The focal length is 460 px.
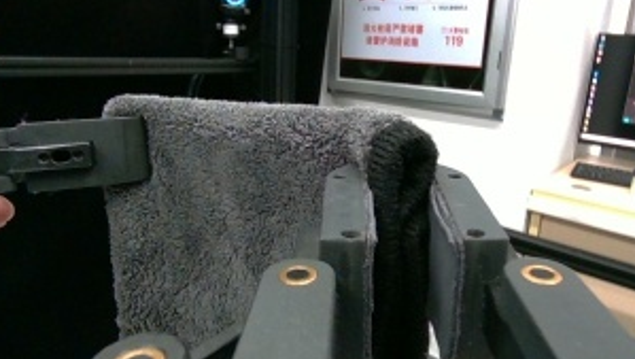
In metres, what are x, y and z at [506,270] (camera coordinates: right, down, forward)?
(0.030, 0.014, 0.071)

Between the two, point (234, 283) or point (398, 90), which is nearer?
point (234, 283)

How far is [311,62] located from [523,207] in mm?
749

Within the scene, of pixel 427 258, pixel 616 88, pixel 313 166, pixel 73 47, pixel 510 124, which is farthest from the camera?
pixel 616 88

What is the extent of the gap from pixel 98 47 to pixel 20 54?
6.39 inches

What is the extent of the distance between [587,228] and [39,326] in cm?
142.0

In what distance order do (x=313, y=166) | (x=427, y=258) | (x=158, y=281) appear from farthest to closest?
1. (x=158, y=281)
2. (x=313, y=166)
3. (x=427, y=258)

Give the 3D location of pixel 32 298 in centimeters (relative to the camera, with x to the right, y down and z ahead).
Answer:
(-70.1, 29.5, 119.7)

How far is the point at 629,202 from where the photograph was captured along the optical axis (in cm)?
110.0

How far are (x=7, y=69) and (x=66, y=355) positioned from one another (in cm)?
79.1

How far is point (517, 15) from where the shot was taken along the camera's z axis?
1122mm

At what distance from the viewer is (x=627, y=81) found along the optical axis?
4.411ft

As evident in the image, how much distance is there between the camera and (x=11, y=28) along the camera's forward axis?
3.221 feet

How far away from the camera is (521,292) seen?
0.07 metres

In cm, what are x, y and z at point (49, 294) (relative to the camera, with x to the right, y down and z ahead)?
(-67.7, 29.2, 122.6)

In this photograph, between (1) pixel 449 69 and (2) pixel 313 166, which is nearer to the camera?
(2) pixel 313 166

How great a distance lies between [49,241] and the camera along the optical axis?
119.4 centimetres

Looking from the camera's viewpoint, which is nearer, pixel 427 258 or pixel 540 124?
pixel 427 258

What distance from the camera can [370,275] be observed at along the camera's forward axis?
7.9 cm

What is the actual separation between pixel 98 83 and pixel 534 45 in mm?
1118

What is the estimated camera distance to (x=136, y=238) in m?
0.19

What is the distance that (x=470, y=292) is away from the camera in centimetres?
7.8

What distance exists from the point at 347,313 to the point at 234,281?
3.91 inches
